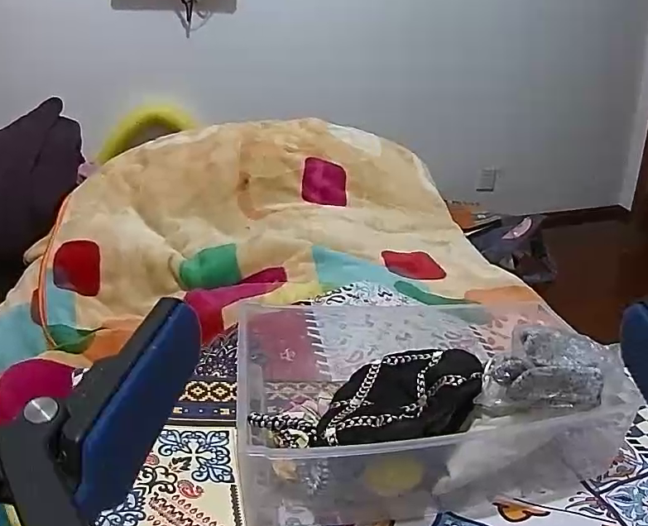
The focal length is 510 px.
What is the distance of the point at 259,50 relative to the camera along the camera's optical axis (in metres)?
1.538

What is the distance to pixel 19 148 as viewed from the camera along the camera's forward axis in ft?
2.789

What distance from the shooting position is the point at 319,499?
262 mm

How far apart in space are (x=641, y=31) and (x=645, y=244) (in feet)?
3.334

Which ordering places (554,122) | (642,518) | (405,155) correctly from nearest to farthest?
(642,518) < (405,155) < (554,122)

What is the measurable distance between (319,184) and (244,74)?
0.863m

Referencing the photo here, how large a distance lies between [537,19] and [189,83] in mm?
1340

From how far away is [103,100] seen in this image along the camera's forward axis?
1.494m

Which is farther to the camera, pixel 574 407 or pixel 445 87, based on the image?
pixel 445 87

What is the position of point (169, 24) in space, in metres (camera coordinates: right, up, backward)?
(-0.516, 0.718, -1.432)

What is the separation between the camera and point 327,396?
1.311 ft

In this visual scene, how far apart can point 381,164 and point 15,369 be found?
0.735 meters

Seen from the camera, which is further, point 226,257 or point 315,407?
point 226,257

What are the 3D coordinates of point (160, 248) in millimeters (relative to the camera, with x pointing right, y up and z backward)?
(-255, 14, -767)

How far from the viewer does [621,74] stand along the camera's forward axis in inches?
75.03

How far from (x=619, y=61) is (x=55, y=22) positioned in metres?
2.290

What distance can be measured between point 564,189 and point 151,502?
224.4 centimetres

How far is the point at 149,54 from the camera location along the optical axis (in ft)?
4.797

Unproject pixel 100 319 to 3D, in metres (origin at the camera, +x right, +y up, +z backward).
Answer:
(-0.317, -0.091, -0.672)

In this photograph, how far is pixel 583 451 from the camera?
11.19 inches

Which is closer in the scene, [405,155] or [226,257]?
[226,257]

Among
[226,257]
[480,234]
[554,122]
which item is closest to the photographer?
[226,257]

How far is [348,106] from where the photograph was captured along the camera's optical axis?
5.579 ft
